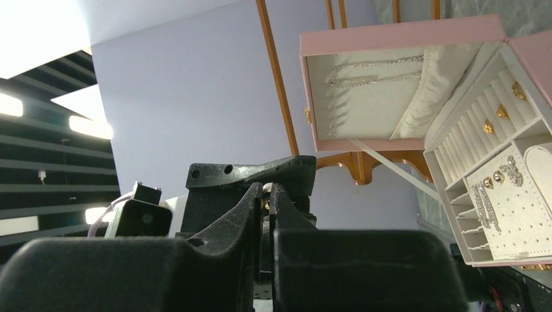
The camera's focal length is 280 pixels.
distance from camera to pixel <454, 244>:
57.2 cm.
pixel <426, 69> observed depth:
28.6 cm.
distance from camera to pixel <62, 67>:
258.5 cm.
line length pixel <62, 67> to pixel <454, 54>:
326.9 cm.
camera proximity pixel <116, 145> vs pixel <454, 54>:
Pixel <454, 54>.
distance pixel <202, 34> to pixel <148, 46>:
17.5 cm.
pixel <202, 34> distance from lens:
85.4 cm.
